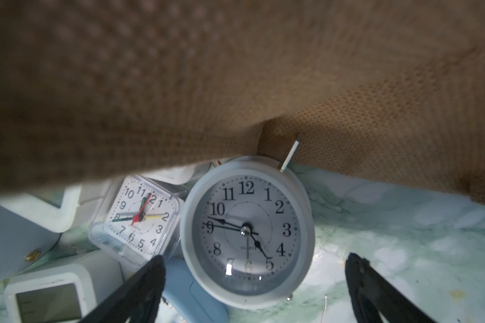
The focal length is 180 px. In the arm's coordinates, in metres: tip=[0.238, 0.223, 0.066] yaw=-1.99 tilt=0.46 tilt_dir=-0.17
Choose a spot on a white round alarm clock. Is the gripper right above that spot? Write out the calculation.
White round alarm clock: at (247, 230)
Going straight down, the gripper lands at: (252, 248)
Error right in the picture ≈ -0.004 m
Error up in the picture ≈ 0.010 m
Picture right, in the arm's axes = (cos(yaw), sin(yaw)) = (cos(-1.99), sin(-1.99)) = (-0.407, -0.913)
Picture up, in the arm's axes = (-sin(yaw), cos(yaw)) = (0.913, -0.407)
Move = error right × picture right + error up × picture up = -0.004 × (-0.407, -0.913) + 0.010 × (0.913, -0.407) = (0.011, 0.000) m
New position = tip + move = (0.238, 0.223) + (0.011, 0.000) = (0.249, 0.223) m
Distance to move = √(0.011² + 0.000²) = 0.011 m
Lined up (within 0.02 m)? 0.011 < 0.02, so yes
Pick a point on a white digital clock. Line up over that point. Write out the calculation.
White digital clock: at (48, 301)
Going straight down, the gripper lands at: (252, 248)
Error right in the picture ≈ -0.168 m
Error up in the picture ≈ -0.056 m
Picture right, in the arm's axes = (cos(yaw), sin(yaw)) = (cos(-1.99), sin(-1.99)) = (-0.407, -0.913)
Picture up, in the arm's axes = (-sin(yaw), cos(yaw)) = (0.913, -0.407)
Move = error right × picture right + error up × picture up = -0.168 × (-0.407, -0.913) + (-0.056) × (0.913, -0.407) = (0.017, 0.176) m
New position = tip + move = (0.238, 0.223) + (0.017, 0.176) = (0.255, 0.399) m
Distance to move = √(0.017² + 0.176²) = 0.177 m
Lined up to begin with (within 0.02 m)? 0.177 ≥ 0.02, so no
